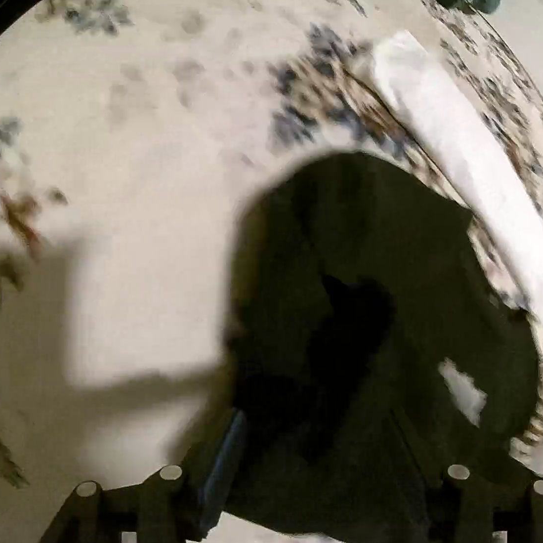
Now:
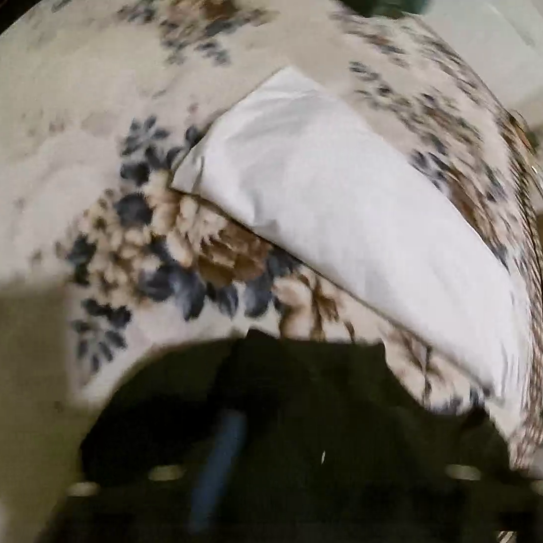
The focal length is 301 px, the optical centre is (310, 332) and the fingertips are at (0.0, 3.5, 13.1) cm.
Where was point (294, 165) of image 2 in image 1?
[419, 88]
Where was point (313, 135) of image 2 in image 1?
[427, 76]
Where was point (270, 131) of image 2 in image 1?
[404, 63]
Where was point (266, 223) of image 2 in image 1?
[403, 113]
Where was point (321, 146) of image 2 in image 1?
[432, 84]
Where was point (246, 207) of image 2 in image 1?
[393, 99]
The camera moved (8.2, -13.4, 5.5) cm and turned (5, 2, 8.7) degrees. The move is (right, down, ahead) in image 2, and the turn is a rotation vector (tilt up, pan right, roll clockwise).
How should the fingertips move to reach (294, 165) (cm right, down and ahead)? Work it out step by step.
Same point in image 1: (419, 88)
Lens distortion: too large to triangulate
Depth by eye ≈ 20.3 cm
Right of the camera ≈ -1.2 cm
Down from the camera ≈ -12.7 cm
From the fingertips = (right, down, depth) − fingertips = (-1.2, -12.7, 20.3) − (0.0, 3.5, 13.1) = (-1.2, -16.2, 7.2) cm
If I closed now, would that point be between the fingertips? no
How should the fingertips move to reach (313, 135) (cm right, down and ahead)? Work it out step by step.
Same point in image 1: (427, 76)
Lens distortion: too large to triangulate
Depth by eye ≈ 21.7 cm
Right of the camera ≈ 0.3 cm
Down from the camera ≈ -16.9 cm
From the fingertips = (right, down, depth) − fingertips = (0.3, -16.9, 21.7) − (0.0, 3.5, 13.1) = (0.3, -20.4, 8.6) cm
If I closed now, would that point be between the fingertips? no
